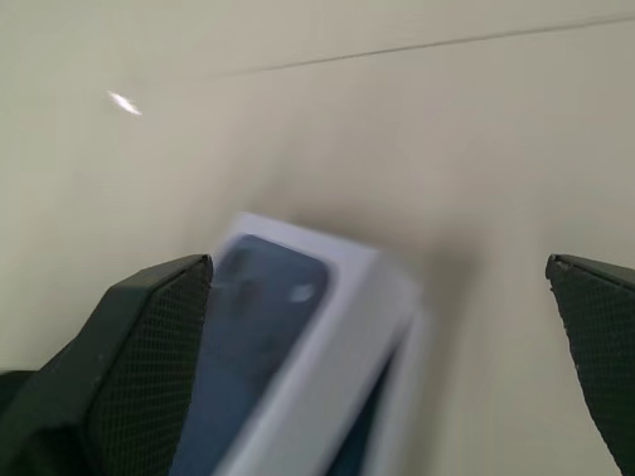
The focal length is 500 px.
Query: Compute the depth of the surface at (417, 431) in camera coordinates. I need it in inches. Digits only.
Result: 5.8
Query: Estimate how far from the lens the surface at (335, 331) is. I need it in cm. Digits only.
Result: 15.6
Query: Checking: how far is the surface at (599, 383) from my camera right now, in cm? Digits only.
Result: 7.9
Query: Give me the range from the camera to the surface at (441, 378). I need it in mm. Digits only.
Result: 152
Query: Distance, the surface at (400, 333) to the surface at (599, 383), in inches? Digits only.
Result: 3.3
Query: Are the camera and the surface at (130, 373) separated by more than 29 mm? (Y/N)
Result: Y
